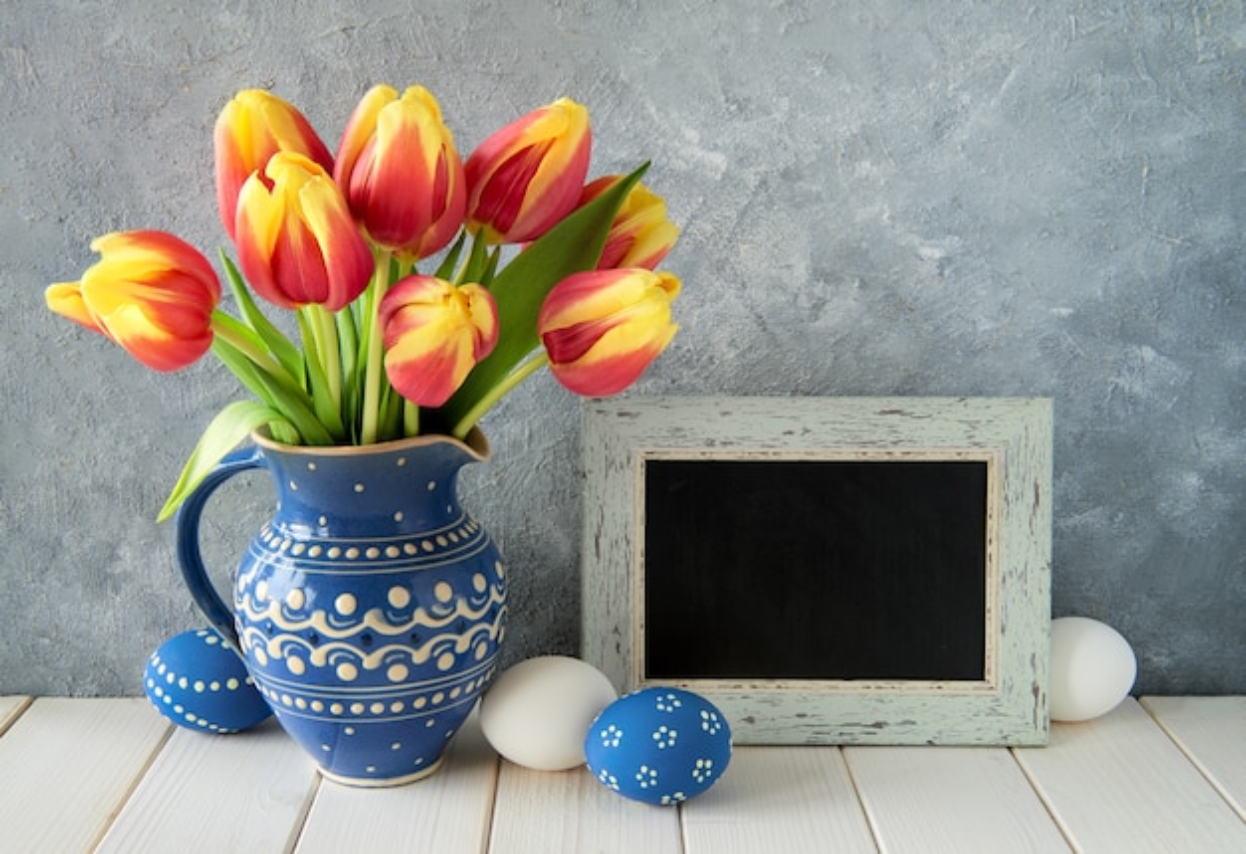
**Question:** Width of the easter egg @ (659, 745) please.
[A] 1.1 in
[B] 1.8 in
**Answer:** [B]

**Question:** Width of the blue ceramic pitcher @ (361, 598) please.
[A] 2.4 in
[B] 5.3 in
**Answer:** [B]

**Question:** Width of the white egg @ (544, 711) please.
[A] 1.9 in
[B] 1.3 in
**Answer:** [A]

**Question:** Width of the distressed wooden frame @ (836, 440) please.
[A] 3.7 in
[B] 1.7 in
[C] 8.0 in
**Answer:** [C]

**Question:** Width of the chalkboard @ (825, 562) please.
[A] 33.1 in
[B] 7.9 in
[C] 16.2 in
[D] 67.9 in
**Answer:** [B]

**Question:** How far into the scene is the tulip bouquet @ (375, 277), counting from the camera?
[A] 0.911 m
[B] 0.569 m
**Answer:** [A]

